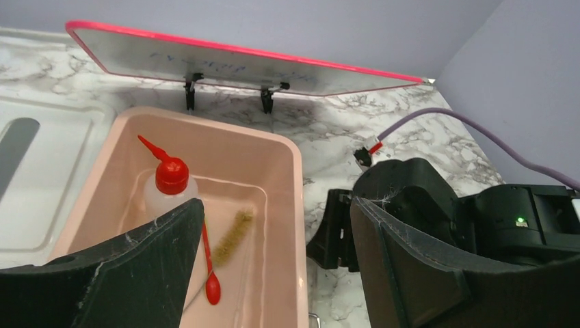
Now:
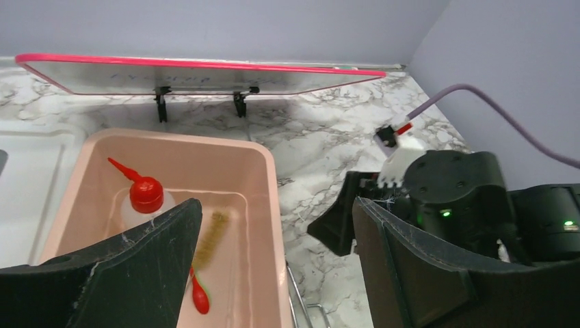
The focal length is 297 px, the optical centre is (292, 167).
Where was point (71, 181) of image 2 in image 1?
[101, 153]
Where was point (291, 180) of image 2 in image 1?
[311, 180]
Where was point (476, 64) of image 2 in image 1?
[509, 84]
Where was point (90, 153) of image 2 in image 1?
[122, 128]
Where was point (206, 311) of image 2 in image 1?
[216, 302]
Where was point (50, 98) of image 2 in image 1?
[85, 75]
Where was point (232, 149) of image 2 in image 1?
[259, 141]
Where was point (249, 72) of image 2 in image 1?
[287, 63]
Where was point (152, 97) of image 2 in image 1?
[182, 84]
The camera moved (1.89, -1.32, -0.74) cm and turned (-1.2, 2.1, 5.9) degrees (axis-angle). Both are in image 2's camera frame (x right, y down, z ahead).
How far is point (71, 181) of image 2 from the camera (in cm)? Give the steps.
In image 1: (101, 153)
Lens distortion: small
With the camera's turn undone = (101, 153) rotated by (1.2, -2.1, -5.9) degrees = (84, 167)
Shift in y = 167 − 181 = -14 px
Pixels from centre = 167 − 167 = 0 px
Depth = (focal length × move down − pixels from centre × move ahead) ÷ shift = (297 × (-1.32) − 0 × (-0.74)) ÷ (-14) = (-392.04 − 0) ÷ (-14) = -392.04 ÷ (-14) = 28.0 cm
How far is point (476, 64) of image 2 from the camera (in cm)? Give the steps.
In image 1: (509, 84)
Lens distortion: small
With the camera's turn undone = (509, 84) rotated by (1.2, -2.1, -5.9) degrees = (484, 58)
Shift in x = 484 − 476 = 8 px, too small to triangulate
Estimated depth ≈ 79.4 cm
